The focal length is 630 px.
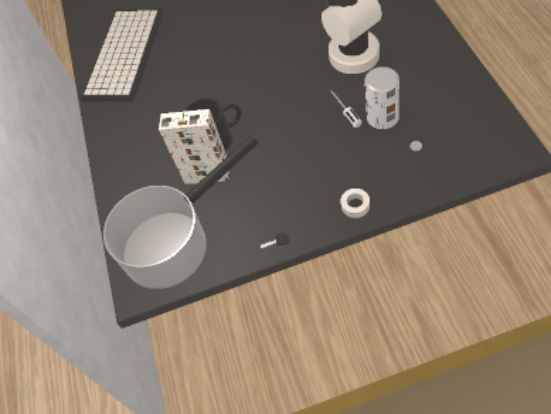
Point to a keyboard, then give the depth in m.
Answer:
[122, 57], 1.512 m

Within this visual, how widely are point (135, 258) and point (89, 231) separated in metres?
0.41

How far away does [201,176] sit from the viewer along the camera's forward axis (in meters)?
1.28

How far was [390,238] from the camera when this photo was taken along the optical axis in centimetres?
188.7

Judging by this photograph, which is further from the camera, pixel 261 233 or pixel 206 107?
pixel 206 107

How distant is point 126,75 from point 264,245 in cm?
57.7

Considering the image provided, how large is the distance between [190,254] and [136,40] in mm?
656

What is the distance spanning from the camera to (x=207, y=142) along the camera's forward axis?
1.18 meters

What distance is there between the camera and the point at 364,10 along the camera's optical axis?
128.2cm

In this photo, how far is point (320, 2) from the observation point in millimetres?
1534

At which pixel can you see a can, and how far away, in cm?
[383, 97], 120.9 cm

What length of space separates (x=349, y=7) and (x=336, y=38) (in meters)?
0.08

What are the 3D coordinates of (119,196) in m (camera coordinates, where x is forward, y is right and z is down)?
(1.312, -0.322, -0.022)

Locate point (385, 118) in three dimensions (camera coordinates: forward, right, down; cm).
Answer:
(126.3, 22.3, -17.8)

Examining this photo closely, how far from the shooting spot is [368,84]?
1208 millimetres

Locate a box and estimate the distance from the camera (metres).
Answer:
(193, 143), 1.186 metres

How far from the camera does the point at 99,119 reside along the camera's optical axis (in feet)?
4.71

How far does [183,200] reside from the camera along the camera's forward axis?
1.20m

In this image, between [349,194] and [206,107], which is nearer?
[349,194]
